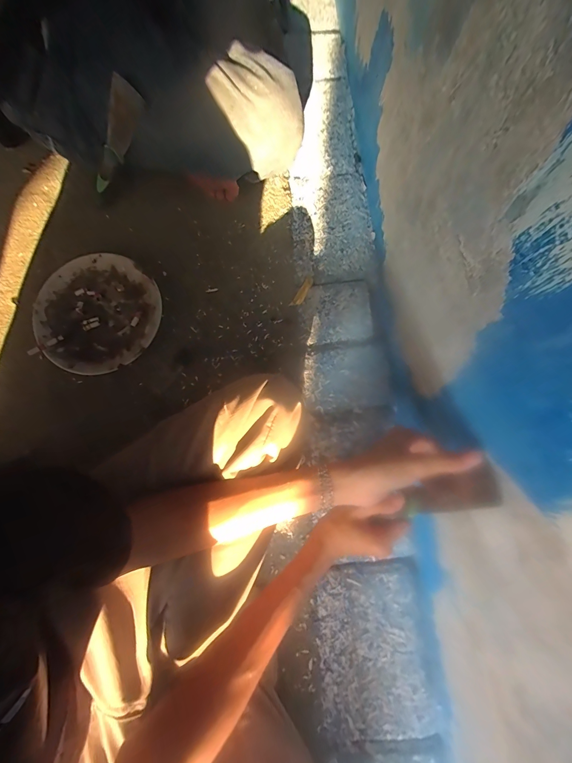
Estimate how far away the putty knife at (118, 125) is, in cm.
46.5
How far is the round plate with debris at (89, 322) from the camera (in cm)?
50.2
